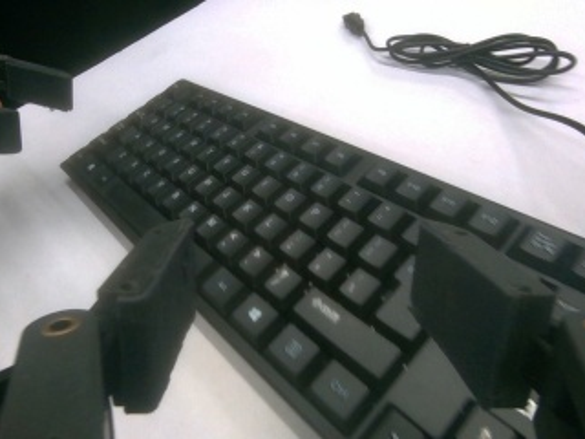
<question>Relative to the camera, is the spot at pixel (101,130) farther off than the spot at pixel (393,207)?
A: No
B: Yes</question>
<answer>B</answer>
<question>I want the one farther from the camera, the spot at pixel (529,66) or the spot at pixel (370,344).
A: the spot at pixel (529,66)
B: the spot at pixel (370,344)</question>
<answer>A</answer>
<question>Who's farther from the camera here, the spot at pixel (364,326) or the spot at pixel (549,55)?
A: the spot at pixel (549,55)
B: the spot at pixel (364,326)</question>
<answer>A</answer>
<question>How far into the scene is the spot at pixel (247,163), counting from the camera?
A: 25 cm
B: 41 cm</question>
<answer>A</answer>
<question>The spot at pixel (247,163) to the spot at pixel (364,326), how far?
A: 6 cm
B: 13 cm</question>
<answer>B</answer>
